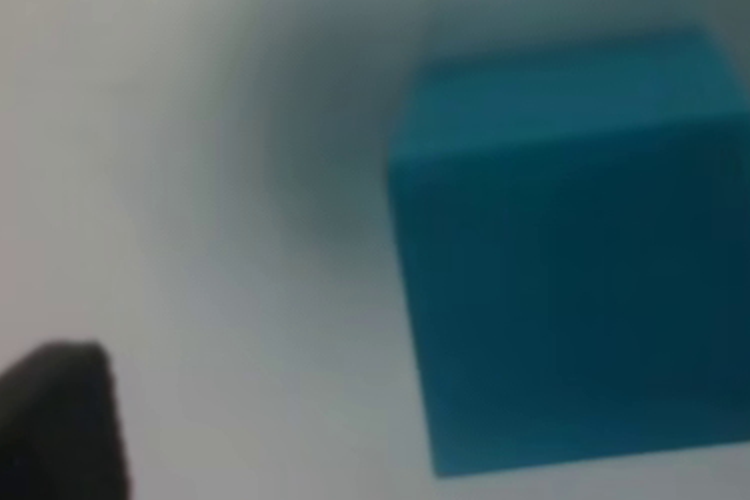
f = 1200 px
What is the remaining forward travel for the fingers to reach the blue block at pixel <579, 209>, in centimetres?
1.1 centimetres
